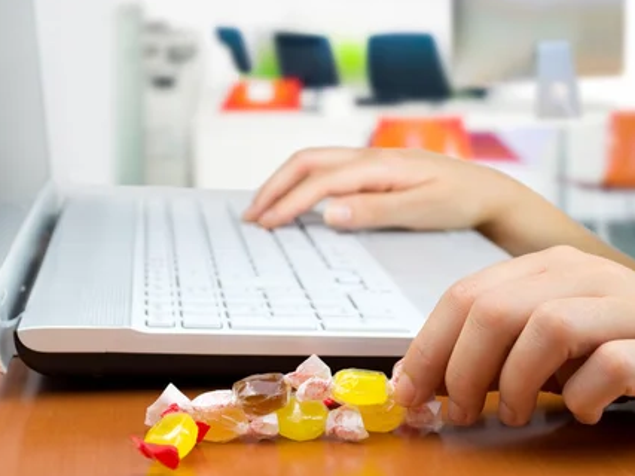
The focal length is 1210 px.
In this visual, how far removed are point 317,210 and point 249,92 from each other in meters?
3.34

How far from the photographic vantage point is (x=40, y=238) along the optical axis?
0.89m

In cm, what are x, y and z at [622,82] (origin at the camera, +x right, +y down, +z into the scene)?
(115, -58, 451)

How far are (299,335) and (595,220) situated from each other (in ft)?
13.4

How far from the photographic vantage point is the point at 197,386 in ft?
1.91

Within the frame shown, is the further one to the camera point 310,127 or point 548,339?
point 310,127

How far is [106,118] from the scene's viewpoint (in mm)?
4262

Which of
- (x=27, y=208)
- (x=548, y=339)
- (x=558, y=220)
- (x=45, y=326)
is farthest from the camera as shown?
(x=558, y=220)

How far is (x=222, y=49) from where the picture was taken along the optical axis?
14.6ft

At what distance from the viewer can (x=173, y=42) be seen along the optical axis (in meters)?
4.45

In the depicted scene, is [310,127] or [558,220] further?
[310,127]

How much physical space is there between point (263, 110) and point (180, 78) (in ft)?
1.46

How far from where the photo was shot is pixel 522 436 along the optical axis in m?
0.51

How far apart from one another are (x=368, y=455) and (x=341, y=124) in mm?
3591

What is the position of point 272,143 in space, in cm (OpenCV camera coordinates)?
(-14, -30, 384)

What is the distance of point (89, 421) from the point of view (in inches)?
21.0

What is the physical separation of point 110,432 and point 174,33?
13.1 feet

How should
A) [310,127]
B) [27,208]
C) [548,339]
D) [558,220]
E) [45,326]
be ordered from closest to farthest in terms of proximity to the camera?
[548,339] < [45,326] < [27,208] < [558,220] < [310,127]

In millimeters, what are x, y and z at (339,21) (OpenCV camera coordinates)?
(83, -805, 4477)

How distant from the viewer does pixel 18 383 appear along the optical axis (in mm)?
597

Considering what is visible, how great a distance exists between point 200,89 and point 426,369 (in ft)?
13.3

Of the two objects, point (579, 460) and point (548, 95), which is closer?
point (579, 460)

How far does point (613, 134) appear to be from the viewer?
170 inches
